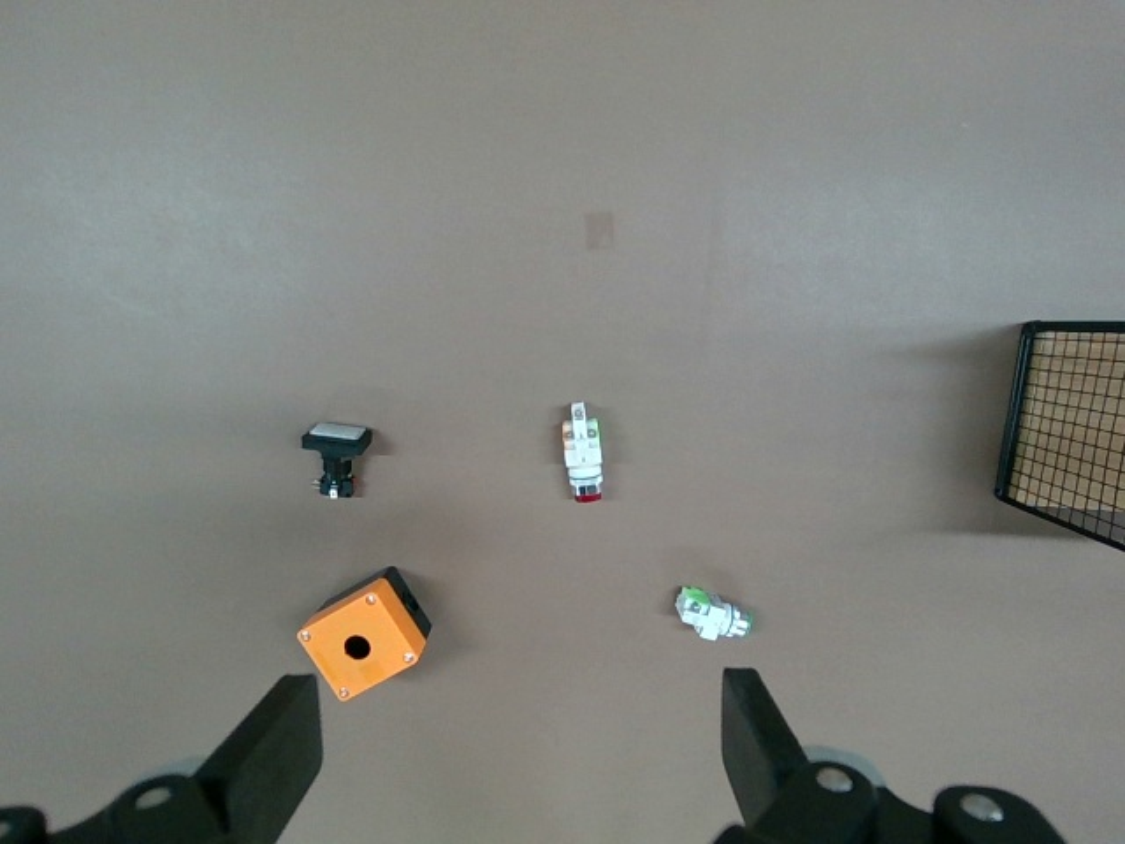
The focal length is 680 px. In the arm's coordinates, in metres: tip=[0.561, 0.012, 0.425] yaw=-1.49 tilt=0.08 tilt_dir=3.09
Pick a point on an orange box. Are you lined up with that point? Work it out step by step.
Orange box: at (370, 633)
Spot straight below the gripper: (561, 417)
Error right in the image ~ -0.159 m
Error up in the image ~ -0.166 m
Image right, in the arm's axes = (cos(yaw), sin(yaw)) = (cos(-1.49), sin(-1.49)) = (0.081, -0.997)
Image up, in the arm's axes = (-sin(yaw), cos(yaw)) = (0.997, 0.081)
Move = error right * image right + error up * image up = -0.159 * (0.081, -0.997) + (-0.166) * (0.997, 0.081) = (-0.178, 0.145) m
Target = tip + move = (0.561, 0.012) + (-0.178, 0.145) = (0.383, 0.157) m
Distance to move = sqrt((-0.178)**2 + 0.145**2) = 0.230 m
Lined up (within 0.02 m)? 0.230 >= 0.02, so no
